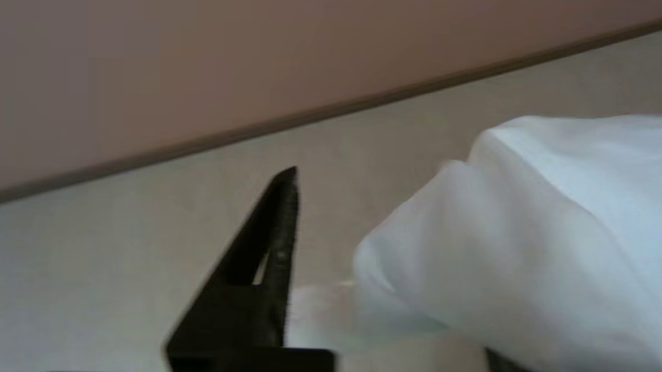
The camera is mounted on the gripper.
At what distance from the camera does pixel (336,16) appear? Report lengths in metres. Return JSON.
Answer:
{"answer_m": 0.724}
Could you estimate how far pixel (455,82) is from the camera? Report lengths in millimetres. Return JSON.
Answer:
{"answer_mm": 997}
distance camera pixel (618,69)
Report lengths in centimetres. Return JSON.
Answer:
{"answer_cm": 100.7}
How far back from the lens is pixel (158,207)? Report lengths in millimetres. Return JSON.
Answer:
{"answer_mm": 830}
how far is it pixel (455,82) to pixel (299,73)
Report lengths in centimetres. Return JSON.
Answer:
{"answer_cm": 44.9}
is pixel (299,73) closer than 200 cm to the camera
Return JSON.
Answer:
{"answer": true}
